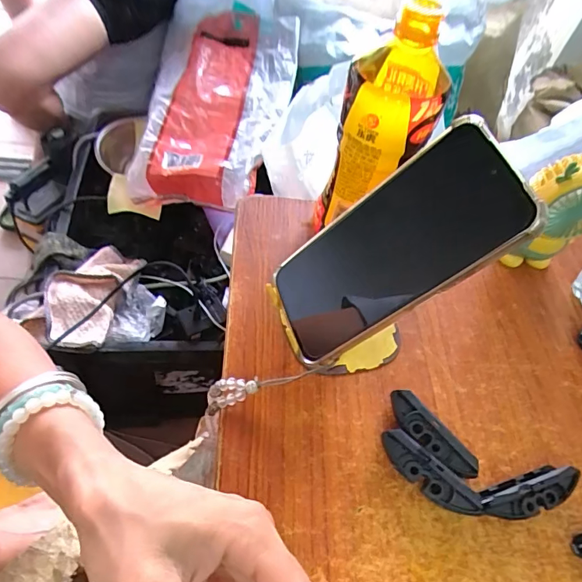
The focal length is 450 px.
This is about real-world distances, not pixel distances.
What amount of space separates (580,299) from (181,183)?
58.1 cm

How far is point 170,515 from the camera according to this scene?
17.6cm

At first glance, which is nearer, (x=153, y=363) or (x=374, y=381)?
(x=374, y=381)

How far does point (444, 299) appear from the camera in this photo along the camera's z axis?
387 mm

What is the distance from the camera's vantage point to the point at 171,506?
0.179 m

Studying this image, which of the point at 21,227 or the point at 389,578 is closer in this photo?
the point at 389,578

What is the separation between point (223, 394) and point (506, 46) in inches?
49.29

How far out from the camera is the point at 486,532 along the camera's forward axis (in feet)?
0.925

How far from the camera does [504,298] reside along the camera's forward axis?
1.321ft

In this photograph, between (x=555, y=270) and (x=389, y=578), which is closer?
(x=389, y=578)

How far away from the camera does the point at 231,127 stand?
31.96 inches

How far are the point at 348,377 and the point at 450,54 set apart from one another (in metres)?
0.758

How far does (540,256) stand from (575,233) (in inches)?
1.36

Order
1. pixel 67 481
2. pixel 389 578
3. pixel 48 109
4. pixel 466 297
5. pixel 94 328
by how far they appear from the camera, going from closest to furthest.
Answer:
pixel 67 481 < pixel 389 578 < pixel 466 297 < pixel 94 328 < pixel 48 109

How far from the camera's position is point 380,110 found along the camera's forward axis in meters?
0.300

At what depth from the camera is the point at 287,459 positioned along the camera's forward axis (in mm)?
292

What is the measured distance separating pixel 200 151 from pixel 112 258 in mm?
235

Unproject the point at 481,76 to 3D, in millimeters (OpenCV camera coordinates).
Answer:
(484, -544, 1165)

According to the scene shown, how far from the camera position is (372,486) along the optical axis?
290 mm

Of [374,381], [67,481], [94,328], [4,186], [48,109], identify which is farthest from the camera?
[4,186]

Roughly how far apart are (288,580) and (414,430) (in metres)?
0.160

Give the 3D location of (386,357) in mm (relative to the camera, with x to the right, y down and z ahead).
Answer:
(74, 52, 349)

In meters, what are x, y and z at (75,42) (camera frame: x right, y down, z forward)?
(-0.395, -0.454, 0.829)
